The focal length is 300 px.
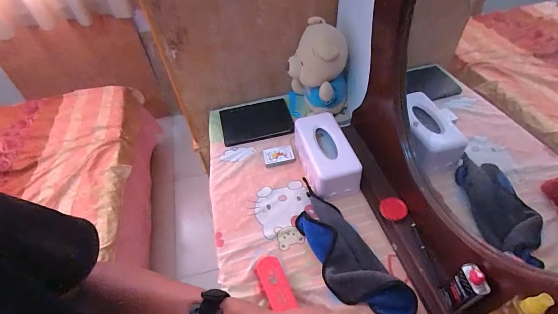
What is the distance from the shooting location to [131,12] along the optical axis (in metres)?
1.610

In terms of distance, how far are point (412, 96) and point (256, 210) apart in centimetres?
56.8

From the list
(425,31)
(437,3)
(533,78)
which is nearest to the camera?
(437,3)

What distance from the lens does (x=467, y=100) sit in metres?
1.023

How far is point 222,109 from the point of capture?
108.3cm

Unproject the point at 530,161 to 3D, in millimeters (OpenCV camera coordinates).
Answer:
(693, 13, 834)

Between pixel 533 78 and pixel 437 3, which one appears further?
pixel 533 78

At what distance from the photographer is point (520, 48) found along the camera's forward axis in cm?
164.8

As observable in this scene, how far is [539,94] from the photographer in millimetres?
1348

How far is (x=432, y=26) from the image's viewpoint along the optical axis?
3.429ft

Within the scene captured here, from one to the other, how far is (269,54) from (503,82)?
1152mm

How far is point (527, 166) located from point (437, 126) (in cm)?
27.4

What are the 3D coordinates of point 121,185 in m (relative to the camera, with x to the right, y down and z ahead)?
(-0.655, 0.119, 1.256)

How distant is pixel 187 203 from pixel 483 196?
1499 millimetres

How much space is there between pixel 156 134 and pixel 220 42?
989mm

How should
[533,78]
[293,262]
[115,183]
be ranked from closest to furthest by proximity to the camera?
1. [293,262]
2. [115,183]
3. [533,78]

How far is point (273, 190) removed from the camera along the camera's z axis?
0.856 meters

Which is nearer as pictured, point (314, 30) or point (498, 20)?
point (314, 30)

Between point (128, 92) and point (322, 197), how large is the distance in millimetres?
1184

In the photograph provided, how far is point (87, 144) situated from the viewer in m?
1.315

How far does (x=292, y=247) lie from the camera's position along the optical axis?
744mm

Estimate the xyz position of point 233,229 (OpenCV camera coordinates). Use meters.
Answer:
(-0.117, 0.187, 0.782)
